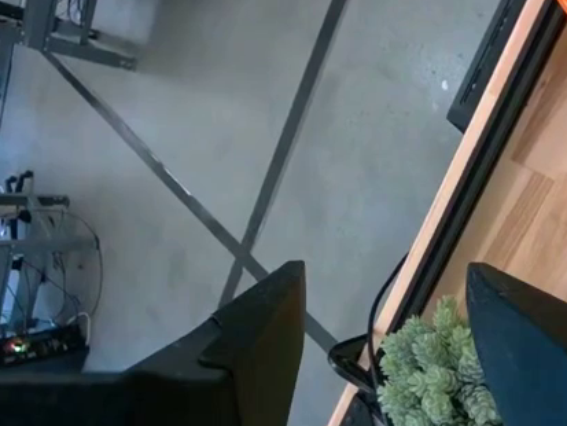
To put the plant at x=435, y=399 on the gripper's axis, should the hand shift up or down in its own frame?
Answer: down
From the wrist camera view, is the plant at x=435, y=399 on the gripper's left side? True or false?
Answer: false
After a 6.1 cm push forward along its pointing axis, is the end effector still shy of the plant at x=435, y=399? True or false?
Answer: true
